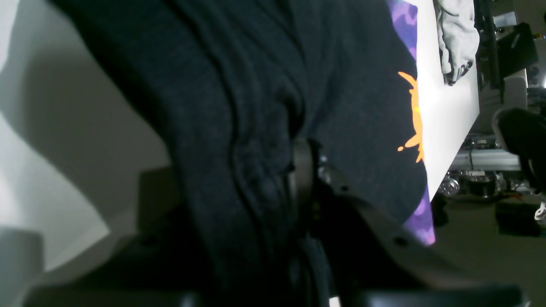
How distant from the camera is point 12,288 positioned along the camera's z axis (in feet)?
0.218
